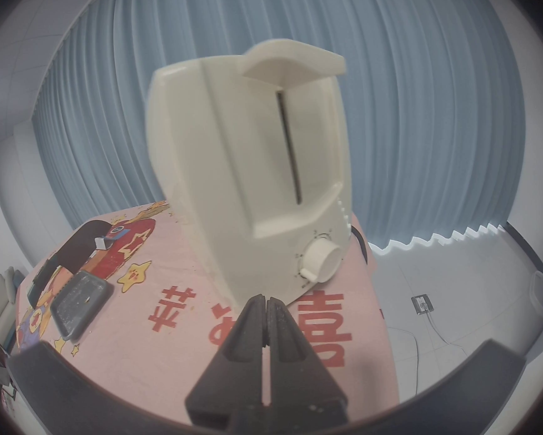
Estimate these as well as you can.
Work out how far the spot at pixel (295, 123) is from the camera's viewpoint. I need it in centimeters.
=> 7.9cm.
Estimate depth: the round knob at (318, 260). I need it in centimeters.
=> 9.7cm.
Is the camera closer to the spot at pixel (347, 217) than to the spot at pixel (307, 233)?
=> No.
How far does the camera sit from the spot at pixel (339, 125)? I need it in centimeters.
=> 9.7cm.
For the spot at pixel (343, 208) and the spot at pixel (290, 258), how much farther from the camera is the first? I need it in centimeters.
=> 2.3cm.
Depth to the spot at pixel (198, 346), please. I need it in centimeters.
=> 10.1cm.
